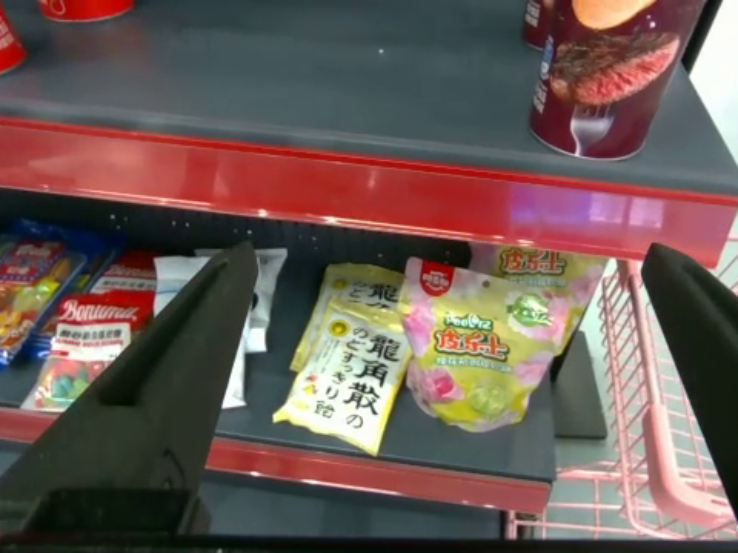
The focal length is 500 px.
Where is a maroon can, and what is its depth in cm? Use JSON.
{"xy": [614, 48], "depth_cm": 23.1}
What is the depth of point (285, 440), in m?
0.591
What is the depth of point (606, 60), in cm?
23.5
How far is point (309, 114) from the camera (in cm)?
28.8
